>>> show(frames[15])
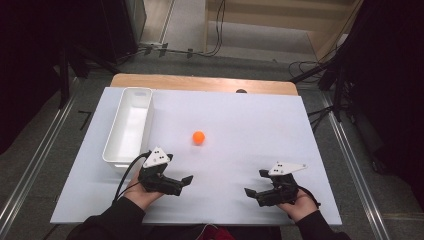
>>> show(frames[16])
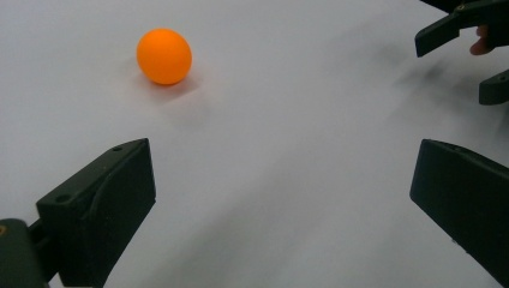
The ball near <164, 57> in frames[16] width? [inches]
1.5 inches
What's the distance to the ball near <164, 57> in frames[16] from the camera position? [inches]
7.3 inches
